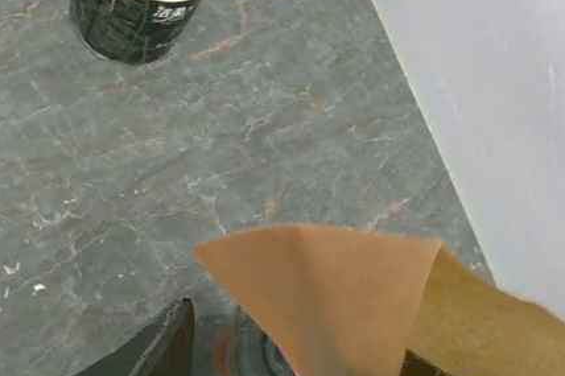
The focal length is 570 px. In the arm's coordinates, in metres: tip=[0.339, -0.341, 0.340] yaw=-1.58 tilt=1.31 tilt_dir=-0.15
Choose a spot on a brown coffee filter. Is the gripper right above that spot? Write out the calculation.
Brown coffee filter: pixel (361, 297)
Going straight down, the gripper lands at: (263, 313)
Error right in the image ≈ -0.002 m
Error up in the image ≈ -0.008 m, ignoring height (the point only appears above the landing spot because of the viewpoint)
Image right, in the arm's axes = (cos(yaw), sin(yaw)) = (cos(-1.58), sin(-1.58)) = (-0.009, -1.000)
Image up, in the arm's axes = (-sin(yaw), cos(yaw)) = (1.000, -0.009)
Move = error right * image right + error up * image up = -0.002 * (-0.009, -1.000) + (-0.008) * (1.000, -0.009) = (-0.008, 0.002) m
New position = tip + move = (0.339, -0.341) + (-0.008, 0.002) = (0.331, -0.339) m
Length of the move = sqrt((-0.008)^2 + 0.002^2) = 0.008 m
Lined up (within 0.02 m)? 0.008 < 0.02, so yes
